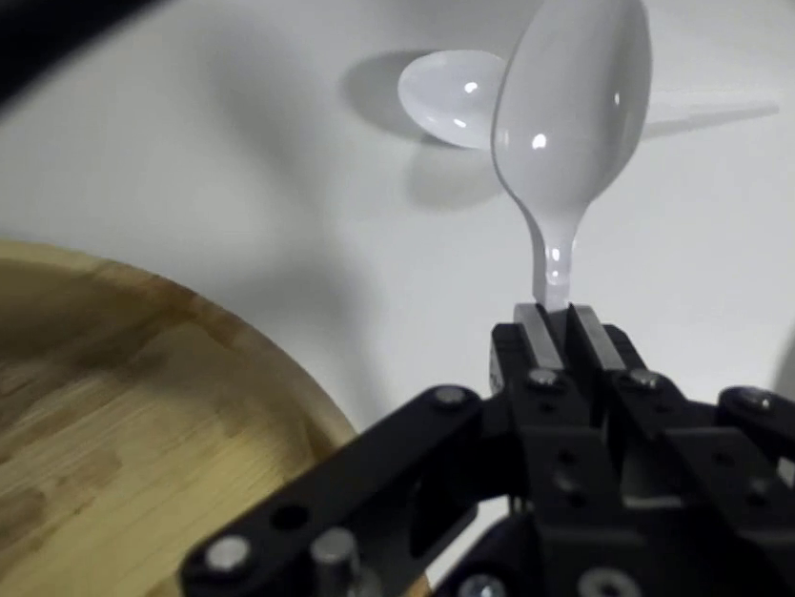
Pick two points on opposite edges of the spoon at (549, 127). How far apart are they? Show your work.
Real span ≈ 3.6 cm
Opposite edges: (497, 105), (627, 161)
Apparent span = √((627 − 497)² + (161 − 105)²) = 142 px
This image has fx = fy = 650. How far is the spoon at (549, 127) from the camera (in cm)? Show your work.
Depth = focal length × real span ÷ apparent span = 650 × 3.6 ÷ 142 = 16.5 cm
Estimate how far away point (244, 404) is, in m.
0.20
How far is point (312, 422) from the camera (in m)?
0.18
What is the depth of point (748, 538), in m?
0.08
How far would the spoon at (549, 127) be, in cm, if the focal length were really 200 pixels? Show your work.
Depth = focal length × real span ÷ apparent span = 200 × 3.6 ÷ 142 = 5.1 cm
